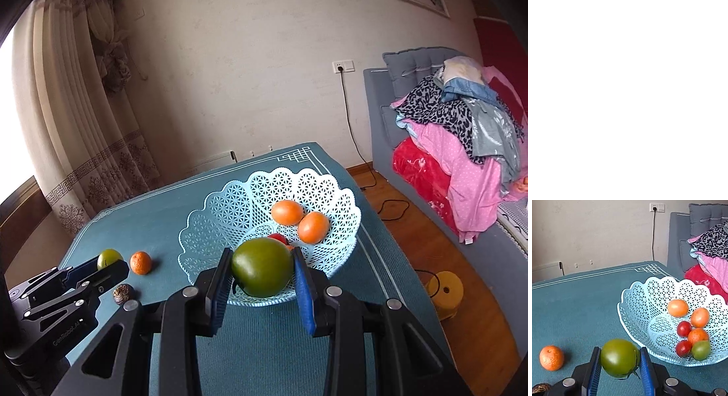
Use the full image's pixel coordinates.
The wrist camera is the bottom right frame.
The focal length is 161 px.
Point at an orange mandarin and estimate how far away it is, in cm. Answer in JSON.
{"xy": [551, 358], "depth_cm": 21.5}
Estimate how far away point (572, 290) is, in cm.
41.5
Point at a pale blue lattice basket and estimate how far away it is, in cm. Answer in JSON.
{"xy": [641, 307], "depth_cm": 31.5}
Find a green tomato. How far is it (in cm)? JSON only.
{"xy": [620, 361], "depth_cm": 10.3}
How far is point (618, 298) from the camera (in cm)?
38.3
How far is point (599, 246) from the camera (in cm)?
135.4
